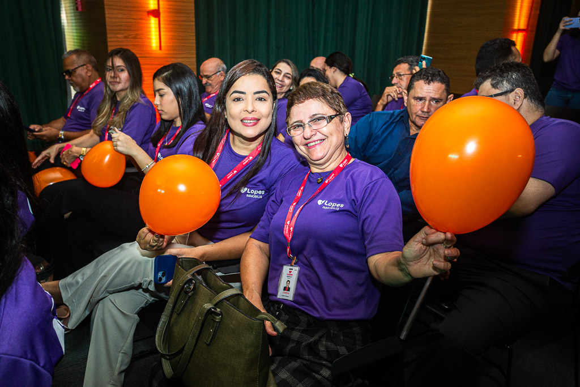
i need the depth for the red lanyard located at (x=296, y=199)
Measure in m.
1.32 metres
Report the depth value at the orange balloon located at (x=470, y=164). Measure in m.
0.97 metres
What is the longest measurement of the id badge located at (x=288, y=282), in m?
0.09 metres
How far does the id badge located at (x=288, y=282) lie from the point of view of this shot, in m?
1.27 metres
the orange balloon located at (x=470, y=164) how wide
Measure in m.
0.23 metres
